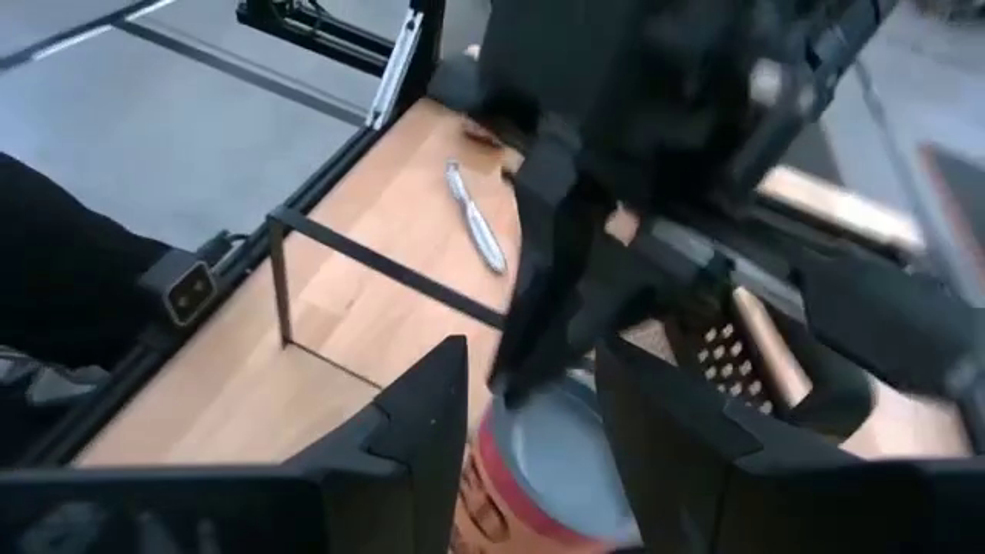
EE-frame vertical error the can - Down by 6.6 centimetres
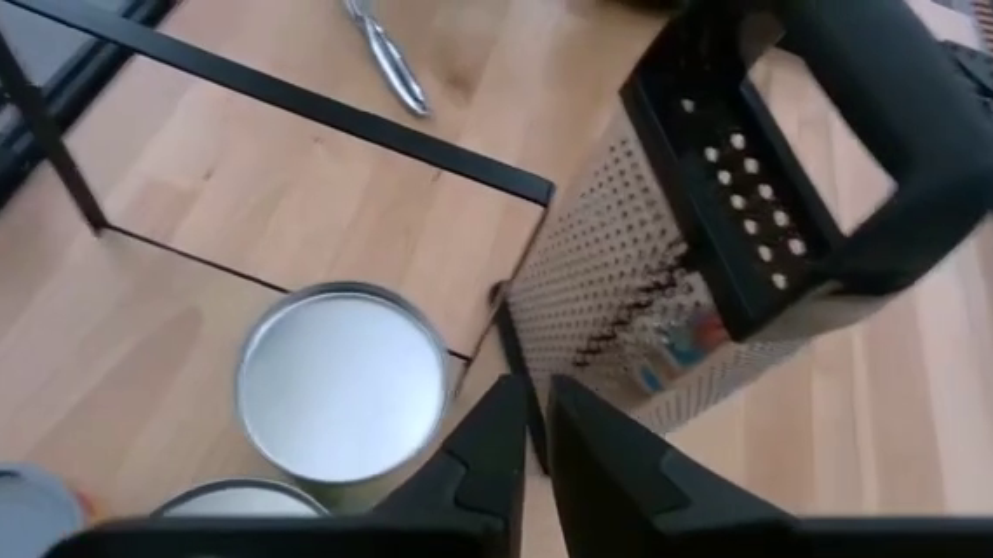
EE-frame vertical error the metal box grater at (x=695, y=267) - Up by 0.2 centimetres
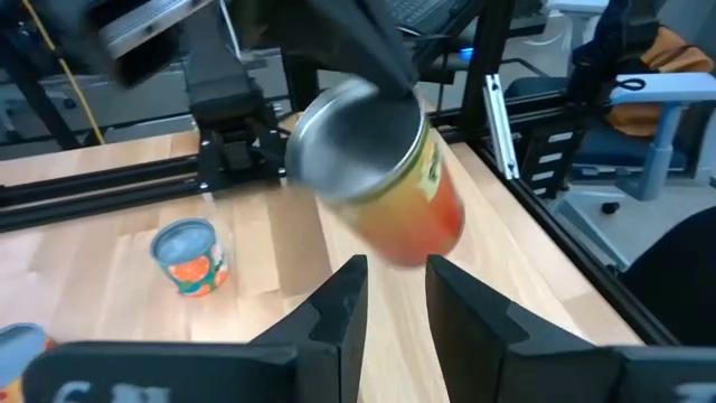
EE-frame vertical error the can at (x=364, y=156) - Up by 2.1 centimetres
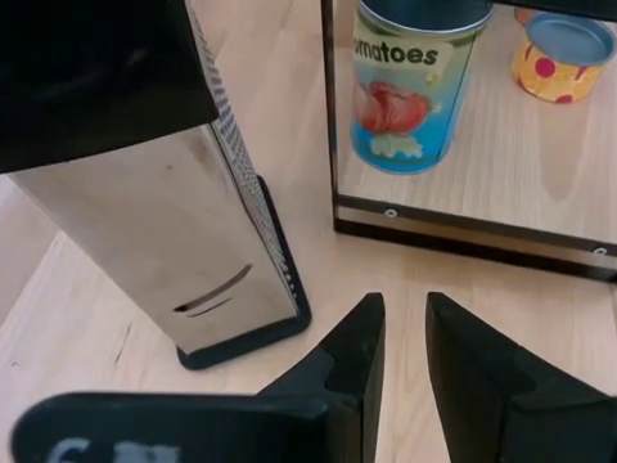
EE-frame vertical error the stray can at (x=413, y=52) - Up by 7.0 centimetres
